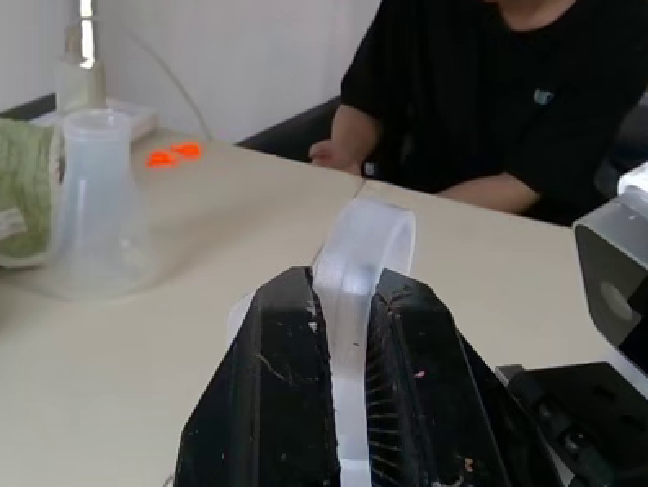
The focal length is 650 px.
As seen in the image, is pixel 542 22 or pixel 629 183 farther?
pixel 542 22

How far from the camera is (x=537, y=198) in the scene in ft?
3.263

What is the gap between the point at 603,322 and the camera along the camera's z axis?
0.531ft

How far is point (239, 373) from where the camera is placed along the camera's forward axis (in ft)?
0.232

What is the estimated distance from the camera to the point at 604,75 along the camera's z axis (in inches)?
36.55

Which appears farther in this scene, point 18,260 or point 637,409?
point 18,260

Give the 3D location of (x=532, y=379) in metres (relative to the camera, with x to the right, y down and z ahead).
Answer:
(0.053, 0.035, 0.168)

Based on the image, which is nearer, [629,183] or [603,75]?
[629,183]

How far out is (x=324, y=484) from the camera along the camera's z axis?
5.9 cm

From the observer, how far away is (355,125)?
1.105 metres

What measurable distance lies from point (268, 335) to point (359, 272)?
0.081ft

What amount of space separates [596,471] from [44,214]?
445 mm

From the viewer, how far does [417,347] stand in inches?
2.89

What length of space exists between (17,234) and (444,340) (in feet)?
1.535

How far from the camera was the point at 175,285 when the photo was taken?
0.506 m

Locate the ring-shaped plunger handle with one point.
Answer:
(361, 270)

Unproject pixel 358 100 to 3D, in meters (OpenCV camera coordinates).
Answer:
(0.057, -0.245, 1.105)

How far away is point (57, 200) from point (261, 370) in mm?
444
